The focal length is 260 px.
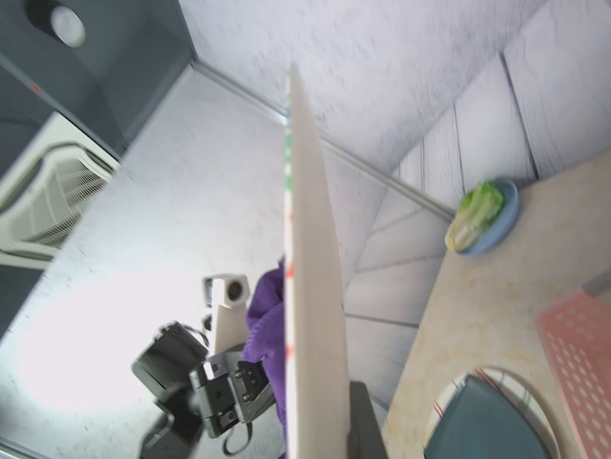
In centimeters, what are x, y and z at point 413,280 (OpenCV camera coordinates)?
(33.0, 14.5, 74.9)

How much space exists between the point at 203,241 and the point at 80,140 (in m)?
1.287

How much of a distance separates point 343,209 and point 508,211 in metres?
0.400

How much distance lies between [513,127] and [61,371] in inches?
41.84

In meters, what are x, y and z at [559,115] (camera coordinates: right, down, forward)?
(0.447, -0.187, 0.427)

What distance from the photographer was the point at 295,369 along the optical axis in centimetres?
5.3

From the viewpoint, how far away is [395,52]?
1.662ft

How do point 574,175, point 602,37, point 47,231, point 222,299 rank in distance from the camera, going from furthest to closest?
point 47,231, point 574,175, point 602,37, point 222,299

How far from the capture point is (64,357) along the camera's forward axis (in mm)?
593

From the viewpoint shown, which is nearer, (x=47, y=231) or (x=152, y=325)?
(x=152, y=325)

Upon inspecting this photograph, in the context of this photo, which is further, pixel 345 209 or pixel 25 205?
pixel 25 205

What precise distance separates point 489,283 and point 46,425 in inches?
38.45

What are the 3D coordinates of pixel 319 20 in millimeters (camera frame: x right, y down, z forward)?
(31, -381, 526)

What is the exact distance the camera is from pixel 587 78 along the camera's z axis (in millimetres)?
372

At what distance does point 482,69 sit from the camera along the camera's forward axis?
0.455 m

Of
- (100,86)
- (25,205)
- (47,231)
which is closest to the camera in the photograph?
(25,205)

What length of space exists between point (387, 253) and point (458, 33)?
1.628 ft

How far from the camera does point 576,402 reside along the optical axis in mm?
236

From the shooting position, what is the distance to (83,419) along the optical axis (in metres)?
0.578

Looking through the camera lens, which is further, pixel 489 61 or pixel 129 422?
pixel 129 422

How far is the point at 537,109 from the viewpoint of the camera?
0.442 m

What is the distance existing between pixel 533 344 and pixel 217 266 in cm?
66.0

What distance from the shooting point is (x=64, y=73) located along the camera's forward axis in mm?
1820
